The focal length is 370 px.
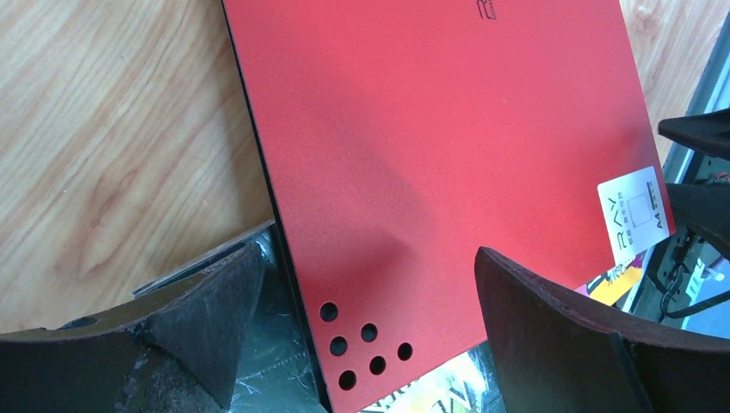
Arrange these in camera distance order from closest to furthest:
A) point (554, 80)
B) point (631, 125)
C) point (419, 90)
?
point (419, 90) → point (554, 80) → point (631, 125)

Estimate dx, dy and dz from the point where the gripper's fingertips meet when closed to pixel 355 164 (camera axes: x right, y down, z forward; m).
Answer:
(-0.006, -0.038, 0.020)

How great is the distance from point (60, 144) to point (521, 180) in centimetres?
21.9

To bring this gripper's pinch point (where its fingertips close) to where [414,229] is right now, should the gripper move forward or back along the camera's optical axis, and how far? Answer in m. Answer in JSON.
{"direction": "forward", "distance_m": 0.030}

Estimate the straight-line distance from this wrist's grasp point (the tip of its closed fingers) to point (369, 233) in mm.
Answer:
21

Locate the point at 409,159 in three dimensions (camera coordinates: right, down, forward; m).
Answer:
(0.018, -0.025, 0.182)

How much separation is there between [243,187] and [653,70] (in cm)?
39.2

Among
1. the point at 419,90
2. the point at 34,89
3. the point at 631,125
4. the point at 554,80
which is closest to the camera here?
the point at 34,89

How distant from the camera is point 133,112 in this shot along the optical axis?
155 mm

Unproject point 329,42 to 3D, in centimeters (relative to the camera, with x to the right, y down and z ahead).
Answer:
(-1.9, -7.7, 17.0)

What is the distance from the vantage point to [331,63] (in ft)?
0.556

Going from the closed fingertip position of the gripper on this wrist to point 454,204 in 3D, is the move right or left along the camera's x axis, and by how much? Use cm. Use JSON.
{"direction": "right", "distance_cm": 4.4}

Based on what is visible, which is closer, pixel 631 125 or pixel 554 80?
pixel 554 80

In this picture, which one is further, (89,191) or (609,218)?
(609,218)

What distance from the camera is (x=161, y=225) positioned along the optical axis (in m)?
0.164

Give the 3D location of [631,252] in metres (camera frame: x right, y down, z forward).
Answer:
(0.185, 0.030, 0.262)

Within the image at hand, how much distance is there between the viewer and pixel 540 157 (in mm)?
221

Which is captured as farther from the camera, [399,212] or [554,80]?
[554,80]

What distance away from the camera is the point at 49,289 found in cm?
14.6

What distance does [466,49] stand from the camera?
208 mm

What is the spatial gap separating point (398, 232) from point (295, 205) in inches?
2.00

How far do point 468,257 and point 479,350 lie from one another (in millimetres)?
70

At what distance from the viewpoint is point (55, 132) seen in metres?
0.144

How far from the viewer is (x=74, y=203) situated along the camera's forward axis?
14.8cm

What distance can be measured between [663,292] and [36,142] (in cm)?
50.7

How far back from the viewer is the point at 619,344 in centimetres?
6.4

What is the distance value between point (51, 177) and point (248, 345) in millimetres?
102
